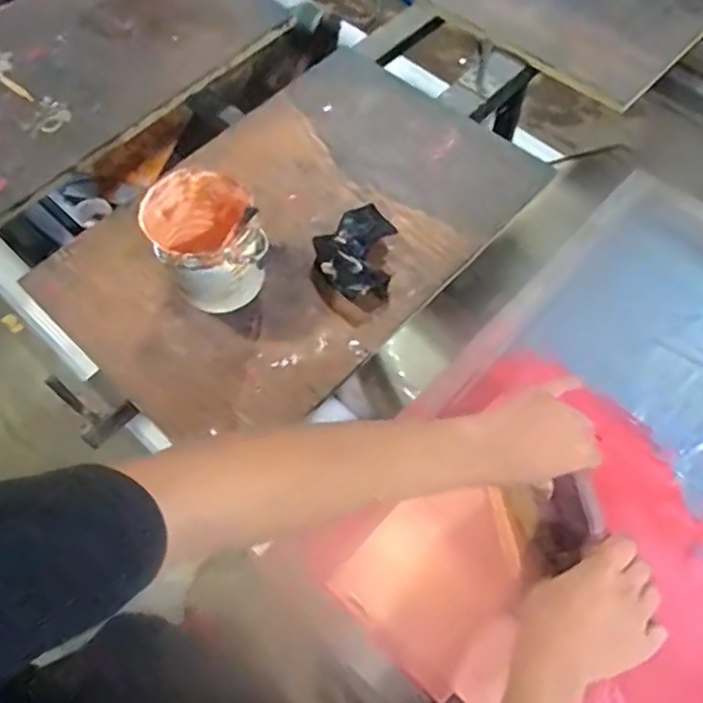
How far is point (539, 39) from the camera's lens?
3.174 ft

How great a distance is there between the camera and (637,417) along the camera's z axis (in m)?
0.68

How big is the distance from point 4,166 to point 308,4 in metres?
1.70

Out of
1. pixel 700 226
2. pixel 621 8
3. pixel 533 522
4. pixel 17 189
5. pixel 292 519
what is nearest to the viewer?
pixel 292 519

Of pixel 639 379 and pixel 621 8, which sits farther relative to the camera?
pixel 621 8

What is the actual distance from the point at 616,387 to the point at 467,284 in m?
0.91

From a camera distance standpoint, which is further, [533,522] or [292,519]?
[533,522]

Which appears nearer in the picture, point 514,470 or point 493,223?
point 514,470

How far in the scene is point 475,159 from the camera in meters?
0.89

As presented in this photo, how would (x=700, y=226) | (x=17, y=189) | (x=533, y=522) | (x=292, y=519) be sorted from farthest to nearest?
(x=17, y=189) → (x=700, y=226) → (x=533, y=522) → (x=292, y=519)

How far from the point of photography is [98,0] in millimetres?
1063

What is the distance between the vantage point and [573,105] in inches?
85.41

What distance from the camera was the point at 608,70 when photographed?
0.90 metres

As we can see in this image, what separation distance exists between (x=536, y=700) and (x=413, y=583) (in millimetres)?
193

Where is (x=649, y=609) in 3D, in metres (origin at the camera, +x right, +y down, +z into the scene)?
(0.234, 0.202, 0.498)

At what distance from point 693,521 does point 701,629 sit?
0.10m

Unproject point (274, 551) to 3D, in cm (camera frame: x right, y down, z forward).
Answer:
(-7.4, 19.1, 59.7)

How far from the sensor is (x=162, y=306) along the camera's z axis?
0.79m

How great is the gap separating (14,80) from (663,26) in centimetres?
103.9

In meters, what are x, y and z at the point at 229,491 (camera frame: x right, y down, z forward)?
(-0.073, 0.084, 0.375)

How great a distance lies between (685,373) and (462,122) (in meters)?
0.45

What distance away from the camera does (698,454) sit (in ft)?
2.17

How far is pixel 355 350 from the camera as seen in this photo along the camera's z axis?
73.6 centimetres
